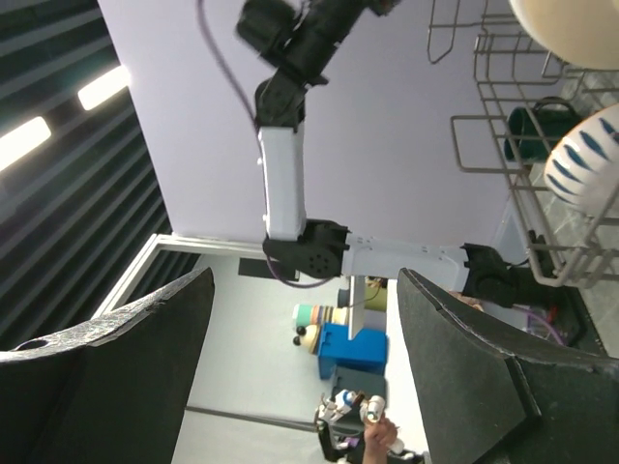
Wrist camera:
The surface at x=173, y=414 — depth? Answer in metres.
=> 0.110 meters
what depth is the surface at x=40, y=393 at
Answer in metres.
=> 0.058 meters
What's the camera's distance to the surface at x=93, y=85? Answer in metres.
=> 2.304 meters
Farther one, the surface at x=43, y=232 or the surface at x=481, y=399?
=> the surface at x=43, y=232
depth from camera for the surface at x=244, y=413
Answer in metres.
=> 2.685 meters
